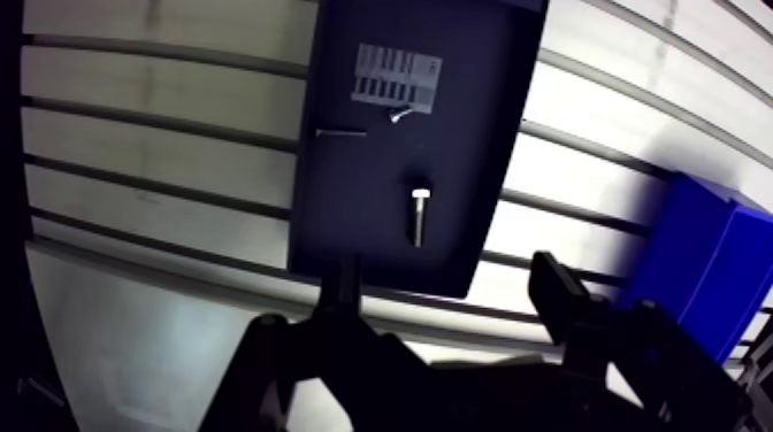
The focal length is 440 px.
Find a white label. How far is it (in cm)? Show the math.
Position in the image: (396, 76)
Opposite edges: (355, 71), (437, 85)
Apparent size = √((437 − 355)² + (85 − 71)²) = 83 px
Actual size ≈ 5.0 cm
Distance = focal length × actual size ÷ apparent size = 440 × 5.0 ÷ 83 = 26.5 cm
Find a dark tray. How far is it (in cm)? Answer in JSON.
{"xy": [466, 172], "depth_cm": 28.5}
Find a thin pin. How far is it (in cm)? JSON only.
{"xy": [341, 132], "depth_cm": 26.8}
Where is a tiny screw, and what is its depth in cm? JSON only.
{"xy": [400, 114], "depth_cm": 26.3}
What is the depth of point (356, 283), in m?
0.147
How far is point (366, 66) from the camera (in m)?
0.255
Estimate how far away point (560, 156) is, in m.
0.284
